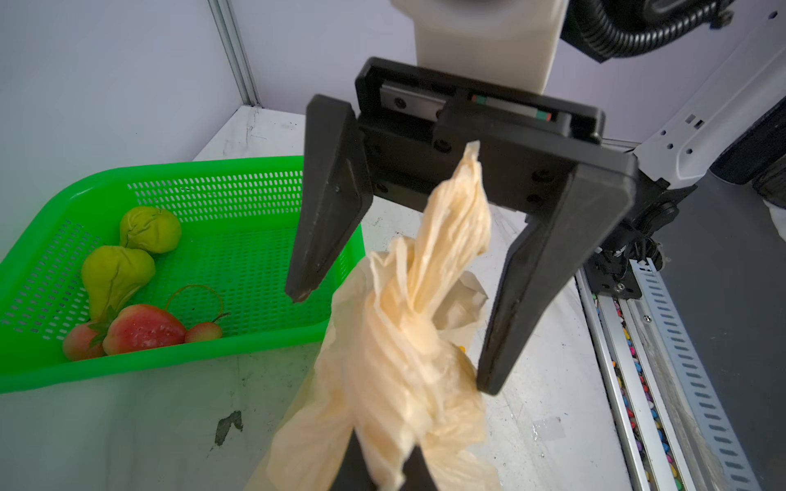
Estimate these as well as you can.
If I draw an arrow from the red fruit at <145, 328> to the gripper, does it point left or right?
Right.
If objects in the photo were listed from top to bottom, which of the dark stain at <233, 420> or the red fruit at <145, 328> would come later?
The dark stain.
